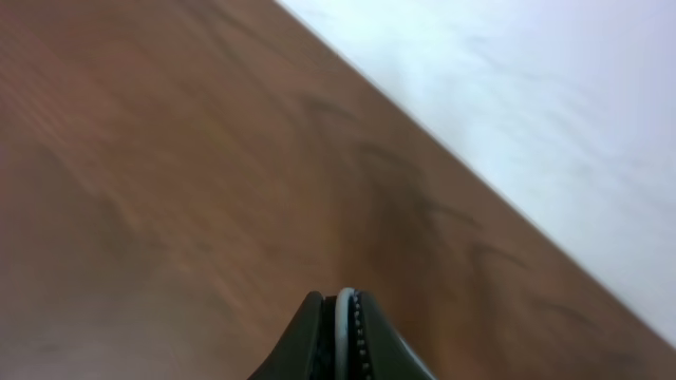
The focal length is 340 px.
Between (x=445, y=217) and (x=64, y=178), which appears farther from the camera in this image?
(x=445, y=217)

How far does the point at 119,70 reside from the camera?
39.0cm

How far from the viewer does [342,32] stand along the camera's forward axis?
0.473 m

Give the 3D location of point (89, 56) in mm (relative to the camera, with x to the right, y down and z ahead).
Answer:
(-285, -152, 385)

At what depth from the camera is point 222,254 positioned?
353mm

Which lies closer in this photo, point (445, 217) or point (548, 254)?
point (445, 217)

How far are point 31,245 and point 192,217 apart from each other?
13.5cm

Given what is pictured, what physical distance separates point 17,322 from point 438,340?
401 millimetres

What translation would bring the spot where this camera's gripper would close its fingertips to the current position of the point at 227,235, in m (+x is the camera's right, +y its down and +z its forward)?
(-0.118, 0.014, 0.266)

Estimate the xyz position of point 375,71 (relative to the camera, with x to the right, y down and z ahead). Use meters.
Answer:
(0.049, -0.169, 0.484)

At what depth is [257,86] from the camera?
0.441 metres

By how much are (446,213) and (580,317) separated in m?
0.238

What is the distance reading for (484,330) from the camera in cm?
41.5

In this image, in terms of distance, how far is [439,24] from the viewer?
386mm

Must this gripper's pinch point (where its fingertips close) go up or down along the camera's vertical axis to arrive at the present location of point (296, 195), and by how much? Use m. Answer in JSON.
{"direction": "up", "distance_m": 0.028}

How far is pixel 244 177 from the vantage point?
391mm

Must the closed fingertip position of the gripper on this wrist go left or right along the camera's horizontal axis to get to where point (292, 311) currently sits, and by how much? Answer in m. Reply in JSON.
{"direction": "left", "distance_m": 0.049}

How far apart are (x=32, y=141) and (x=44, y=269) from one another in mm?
130

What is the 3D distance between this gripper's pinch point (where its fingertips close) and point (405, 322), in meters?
0.323

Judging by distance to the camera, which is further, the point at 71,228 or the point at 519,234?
the point at 519,234

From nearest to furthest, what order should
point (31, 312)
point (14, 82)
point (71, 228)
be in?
point (31, 312) < point (71, 228) < point (14, 82)

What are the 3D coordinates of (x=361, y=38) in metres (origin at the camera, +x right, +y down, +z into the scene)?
(0.028, -0.205, 0.460)

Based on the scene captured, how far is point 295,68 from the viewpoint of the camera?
47.2cm

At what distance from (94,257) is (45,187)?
8.4 centimetres

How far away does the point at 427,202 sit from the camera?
1.505 ft

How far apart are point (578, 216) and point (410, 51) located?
0.309 metres

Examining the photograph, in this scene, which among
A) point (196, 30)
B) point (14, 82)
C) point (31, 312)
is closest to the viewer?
point (31, 312)
